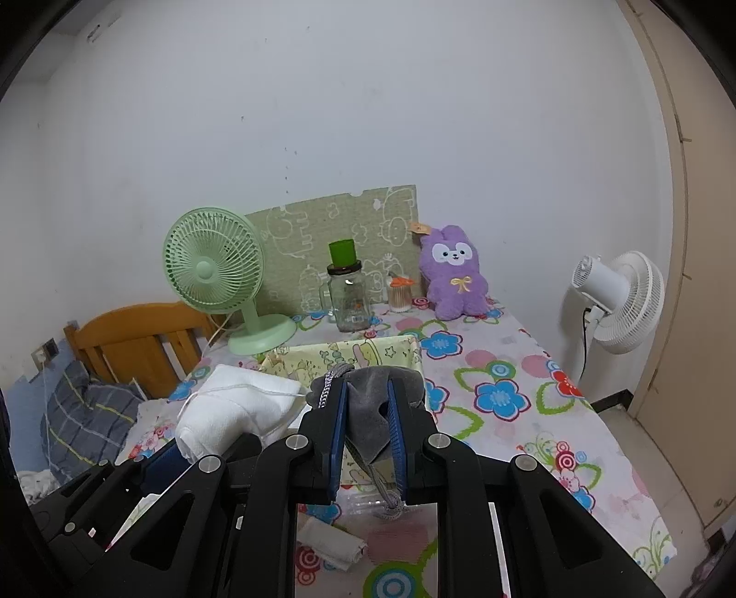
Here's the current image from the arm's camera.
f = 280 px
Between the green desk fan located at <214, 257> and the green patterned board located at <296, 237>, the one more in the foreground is the green desk fan.
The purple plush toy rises 15 centimetres from the table.
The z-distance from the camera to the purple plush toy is 57 centimetres.
